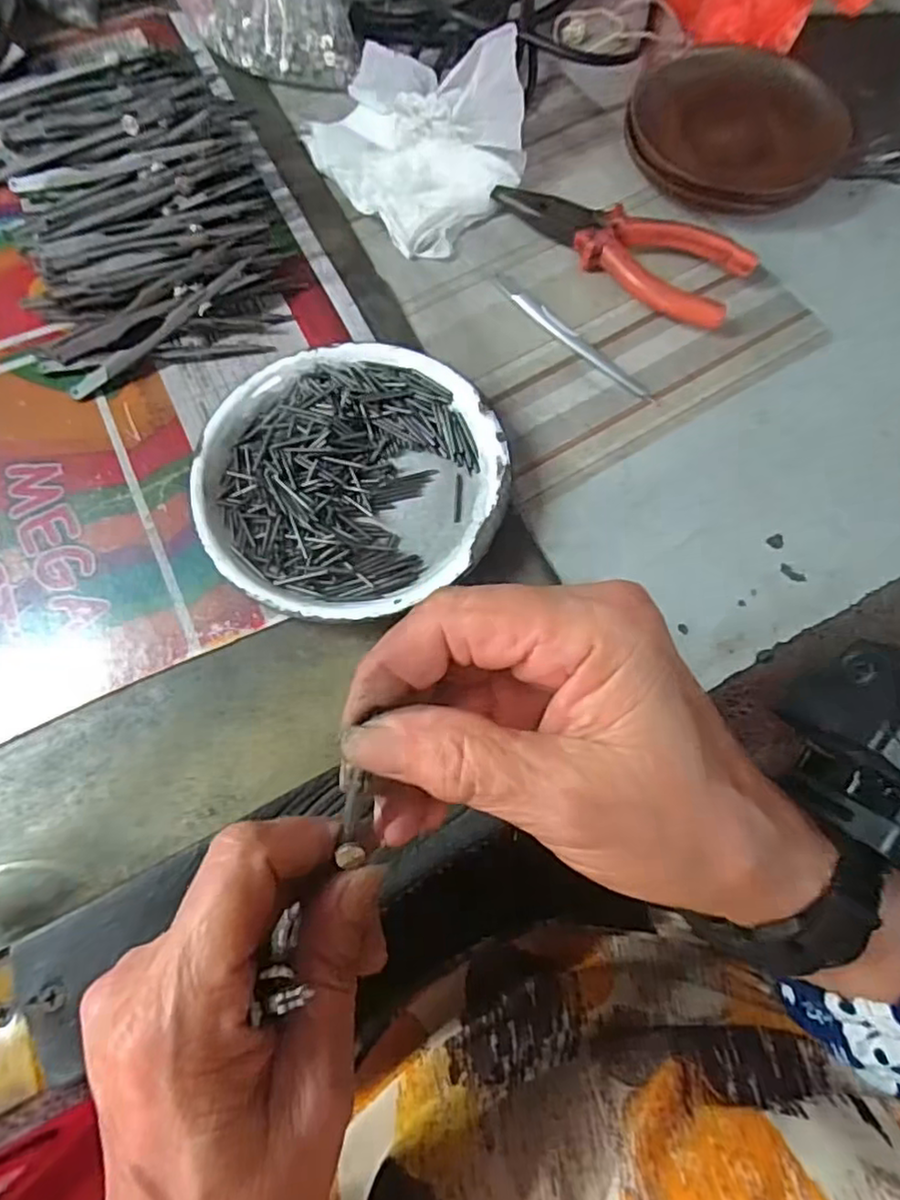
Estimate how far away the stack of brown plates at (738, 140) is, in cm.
35.4
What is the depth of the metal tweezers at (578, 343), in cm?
32.5
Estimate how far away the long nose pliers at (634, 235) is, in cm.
33.8
